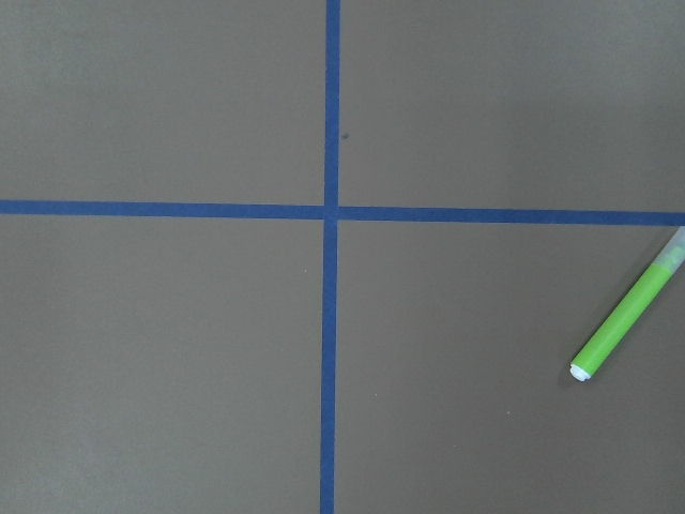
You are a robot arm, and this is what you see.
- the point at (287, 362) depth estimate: 36.0 cm.
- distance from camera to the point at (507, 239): 36.1 cm.
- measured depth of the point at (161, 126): 35.8 cm.
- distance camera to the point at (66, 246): 35.8 cm.
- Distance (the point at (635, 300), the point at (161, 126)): 35.9 cm.
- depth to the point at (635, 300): 34.9 cm.
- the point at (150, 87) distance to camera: 35.8 cm.
